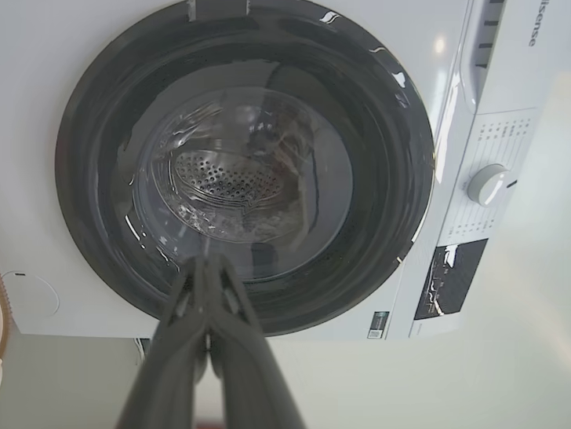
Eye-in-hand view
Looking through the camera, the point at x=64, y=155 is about 48.6 cm away.
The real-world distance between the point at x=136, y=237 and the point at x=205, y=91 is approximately 24.9 cm.
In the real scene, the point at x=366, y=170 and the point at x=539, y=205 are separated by 42.0 cm, point to point.
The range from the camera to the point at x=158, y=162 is 54.7 cm.
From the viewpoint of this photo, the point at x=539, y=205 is 78.5 cm away.
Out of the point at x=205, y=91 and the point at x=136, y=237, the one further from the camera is the point at x=136, y=237.
